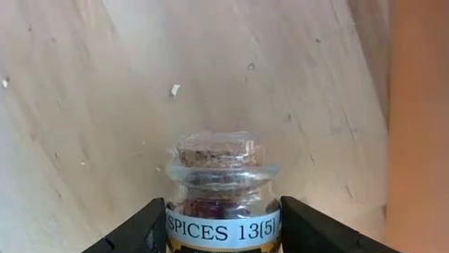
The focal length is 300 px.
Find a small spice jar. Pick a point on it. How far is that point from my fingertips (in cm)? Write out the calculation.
Where the fingertips would meet: at (231, 217), depth ≈ 10.9 cm
Small spice jar: at (223, 210), depth ≈ 8.5 cm
Forward = object depth − fingertip depth = 8.5 − 10.9 = -2.4 cm
Right of the fingertips ≈ -0.5 cm
Down from the fingertips ≈ -0.6 cm
Total distance = √(forward² + right² + down²) = √((-2.4)² + (-0.5)² + (-0.6)²) = 2.5 cm
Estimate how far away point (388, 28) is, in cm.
10.1
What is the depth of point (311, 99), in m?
0.104
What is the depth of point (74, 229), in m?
0.105
